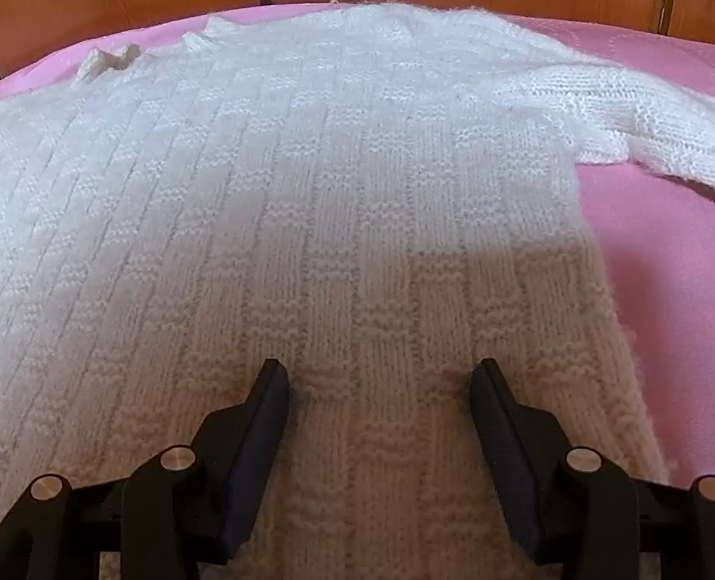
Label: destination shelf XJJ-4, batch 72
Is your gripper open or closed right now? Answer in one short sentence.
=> My gripper is open.
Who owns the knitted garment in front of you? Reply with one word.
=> Unknown
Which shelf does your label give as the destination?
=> Shelf XJJ-4
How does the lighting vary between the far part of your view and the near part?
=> Brighter far away, dimmer nearby
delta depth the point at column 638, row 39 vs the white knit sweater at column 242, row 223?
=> by 4.9 inches
